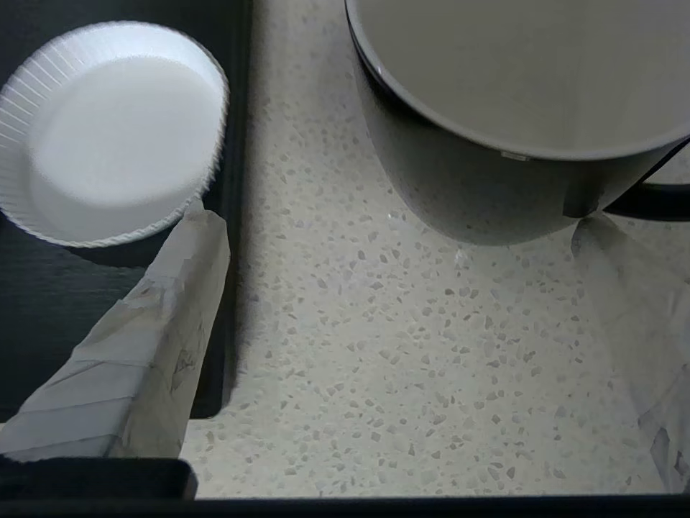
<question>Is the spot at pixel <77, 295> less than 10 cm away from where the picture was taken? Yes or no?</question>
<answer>no</answer>
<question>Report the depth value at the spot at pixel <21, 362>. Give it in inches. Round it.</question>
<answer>7 in</answer>
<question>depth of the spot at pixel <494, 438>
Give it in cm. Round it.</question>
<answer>15 cm</answer>
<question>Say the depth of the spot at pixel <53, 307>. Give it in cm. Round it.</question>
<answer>18 cm</answer>
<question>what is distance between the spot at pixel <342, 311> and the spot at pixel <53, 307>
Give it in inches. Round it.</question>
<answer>4 in</answer>
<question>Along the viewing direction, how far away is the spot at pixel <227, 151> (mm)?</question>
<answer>179 mm</answer>
